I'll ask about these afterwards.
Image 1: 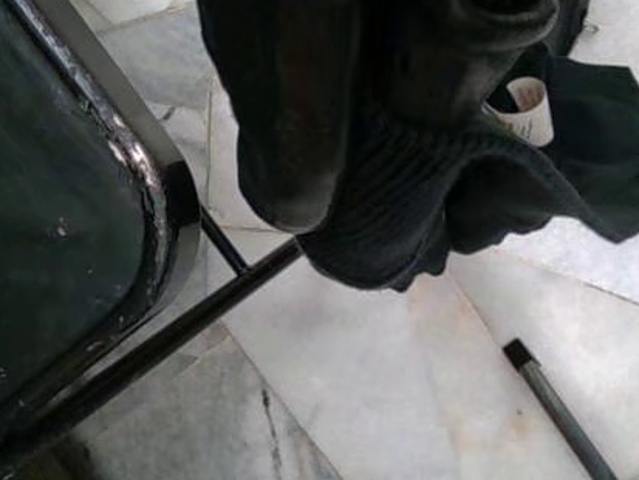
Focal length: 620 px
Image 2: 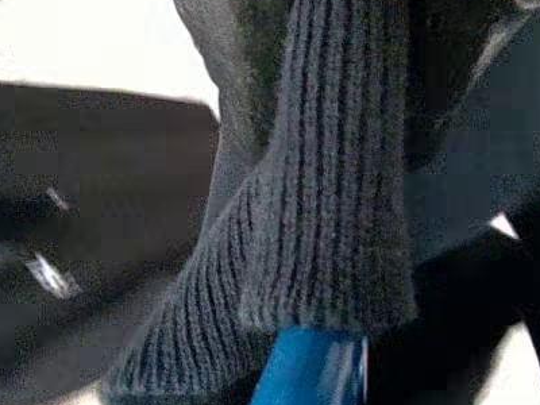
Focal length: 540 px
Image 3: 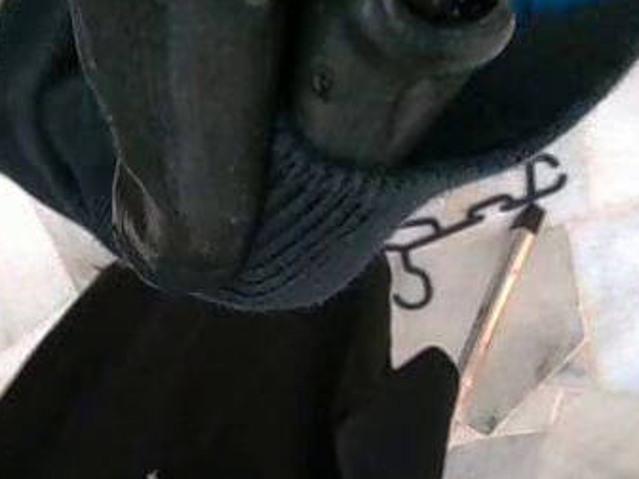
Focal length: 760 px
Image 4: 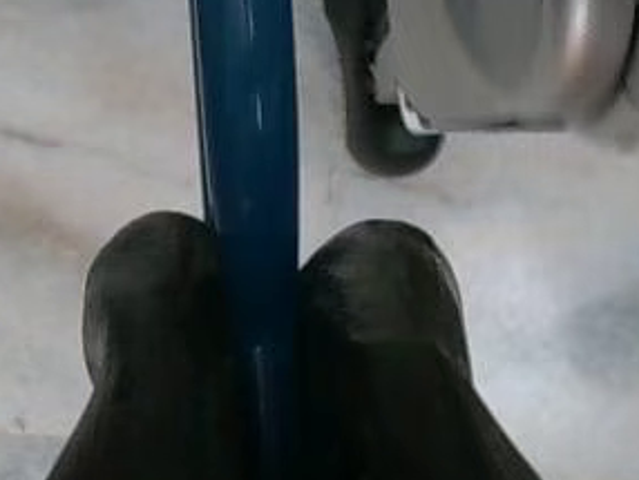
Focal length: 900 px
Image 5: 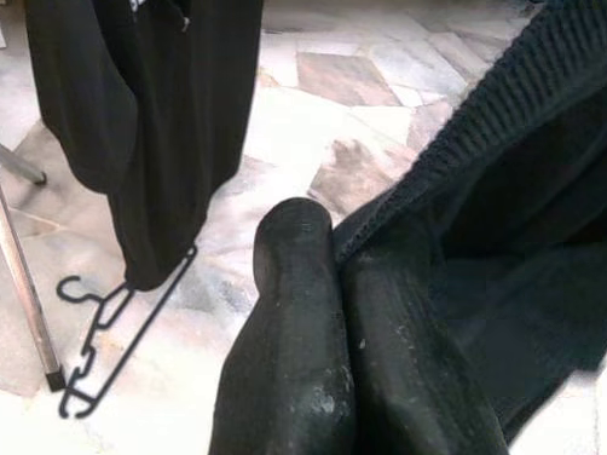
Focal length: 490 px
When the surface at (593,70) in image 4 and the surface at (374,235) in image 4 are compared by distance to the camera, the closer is the surface at (374,235) in image 4.
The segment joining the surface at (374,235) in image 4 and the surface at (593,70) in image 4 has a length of 15 cm.
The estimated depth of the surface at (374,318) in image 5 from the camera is 6 cm.
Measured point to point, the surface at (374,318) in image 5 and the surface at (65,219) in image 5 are 94 cm apart.
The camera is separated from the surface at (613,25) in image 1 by 60 cm.
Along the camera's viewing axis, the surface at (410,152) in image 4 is 56 cm out.
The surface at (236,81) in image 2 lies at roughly 7 cm from the camera.
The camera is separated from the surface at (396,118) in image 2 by 6 cm.
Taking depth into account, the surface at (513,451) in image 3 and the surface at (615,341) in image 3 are 20 cm apart.
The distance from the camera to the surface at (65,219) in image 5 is 89 cm.
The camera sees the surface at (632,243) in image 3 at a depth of 88 cm.
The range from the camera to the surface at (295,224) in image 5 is 8 cm.
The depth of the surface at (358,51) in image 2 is 5 cm.
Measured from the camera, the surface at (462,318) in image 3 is 93 cm away.
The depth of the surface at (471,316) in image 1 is 66 cm.
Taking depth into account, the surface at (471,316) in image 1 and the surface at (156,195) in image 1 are 44 cm apart.
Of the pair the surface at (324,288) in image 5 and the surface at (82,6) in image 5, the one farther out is the surface at (82,6) in image 5.
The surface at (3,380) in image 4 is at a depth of 58 cm.
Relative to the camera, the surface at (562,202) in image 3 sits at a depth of 87 cm.
